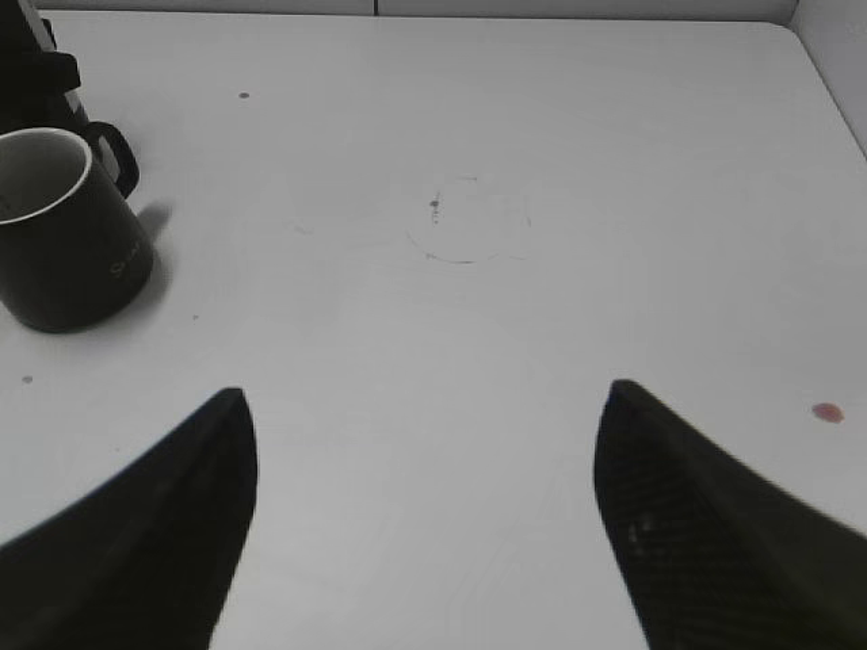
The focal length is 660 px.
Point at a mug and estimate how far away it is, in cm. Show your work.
Position in the image: (76, 251)
Edges: (77, 134), (77, 328)
Apparent span = 328 - 134 = 194 px
Real span ≈ 11.2 cm
Depth = focal length × real span / apparent span = 660 × 11.2 / 194 = 38.1 cm
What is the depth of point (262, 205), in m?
0.471
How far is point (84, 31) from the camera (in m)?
0.619
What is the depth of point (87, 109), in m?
0.545
